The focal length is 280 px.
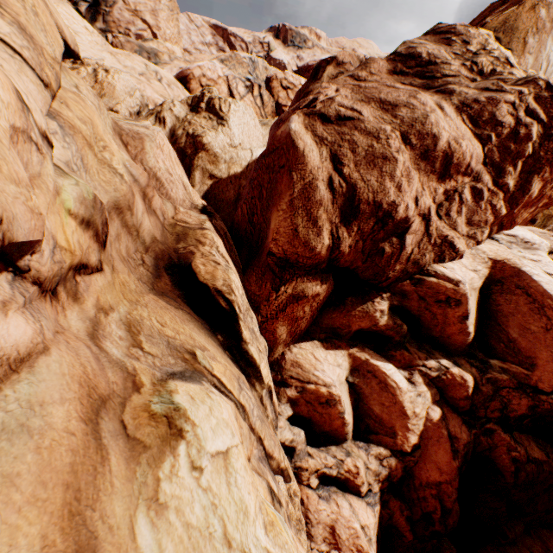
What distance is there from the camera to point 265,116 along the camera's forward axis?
44562 millimetres

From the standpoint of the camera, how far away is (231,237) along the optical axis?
15453mm

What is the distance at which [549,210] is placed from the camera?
1984cm

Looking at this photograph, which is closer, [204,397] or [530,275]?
[204,397]

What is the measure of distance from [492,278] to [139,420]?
1338cm

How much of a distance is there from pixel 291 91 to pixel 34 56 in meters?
48.0

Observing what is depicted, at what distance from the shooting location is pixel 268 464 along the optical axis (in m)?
7.80

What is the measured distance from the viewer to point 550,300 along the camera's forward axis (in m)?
10.0

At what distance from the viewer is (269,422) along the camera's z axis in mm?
9352

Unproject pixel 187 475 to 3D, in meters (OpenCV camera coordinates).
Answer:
(-1.40, 3.15, 4.37)

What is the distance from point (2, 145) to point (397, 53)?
61.3ft

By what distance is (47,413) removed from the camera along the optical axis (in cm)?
325

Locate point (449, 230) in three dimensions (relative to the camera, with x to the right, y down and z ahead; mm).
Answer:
(7504, -2002, 11977)

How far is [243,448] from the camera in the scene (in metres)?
5.75

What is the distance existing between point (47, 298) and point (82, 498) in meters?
3.02

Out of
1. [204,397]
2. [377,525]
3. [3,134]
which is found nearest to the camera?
[3,134]

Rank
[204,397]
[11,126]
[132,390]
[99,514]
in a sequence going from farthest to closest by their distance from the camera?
[204,397] > [132,390] > [11,126] > [99,514]

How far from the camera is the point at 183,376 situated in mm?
6066

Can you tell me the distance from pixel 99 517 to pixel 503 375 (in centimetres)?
1325

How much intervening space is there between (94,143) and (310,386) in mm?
10962

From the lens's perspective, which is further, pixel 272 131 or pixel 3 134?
pixel 272 131

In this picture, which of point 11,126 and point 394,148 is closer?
point 11,126

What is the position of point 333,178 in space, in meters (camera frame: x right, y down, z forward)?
(2.26, -3.92, 11.04)
